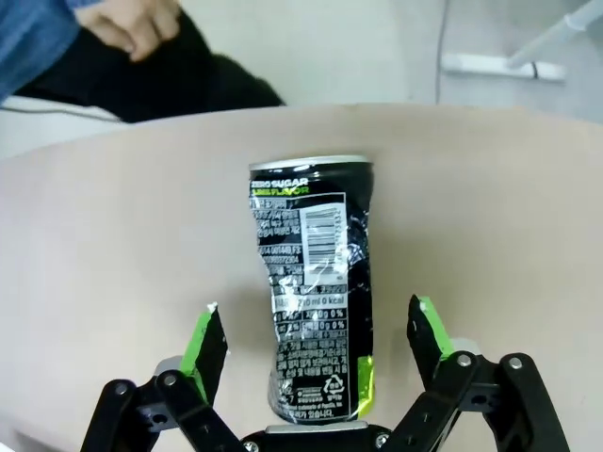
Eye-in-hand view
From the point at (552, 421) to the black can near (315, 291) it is 8.4 centimetres.
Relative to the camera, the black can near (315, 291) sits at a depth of 11.3 centimetres.
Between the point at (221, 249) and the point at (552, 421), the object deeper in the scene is the point at (221, 249).
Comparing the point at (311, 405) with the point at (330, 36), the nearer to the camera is the point at (311, 405).
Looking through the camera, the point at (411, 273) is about 13.4 centimetres away.
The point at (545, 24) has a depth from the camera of 76.6 centimetres.
